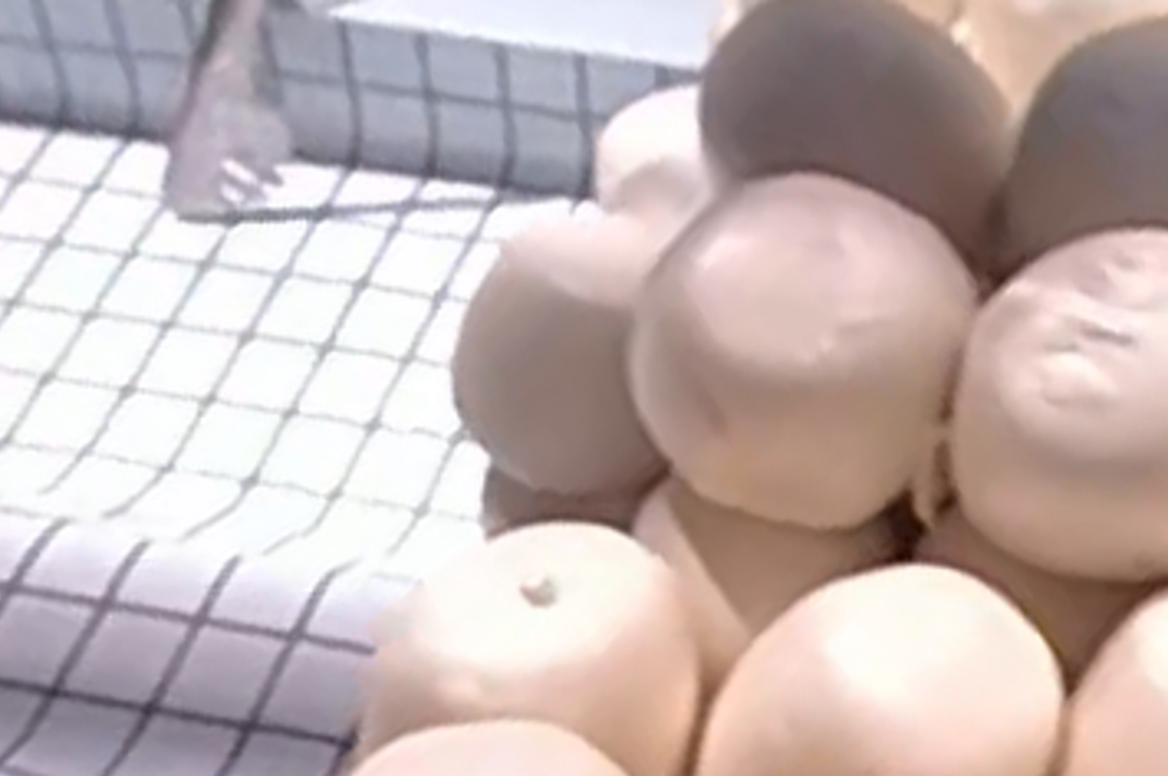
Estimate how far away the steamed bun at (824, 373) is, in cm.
61.3
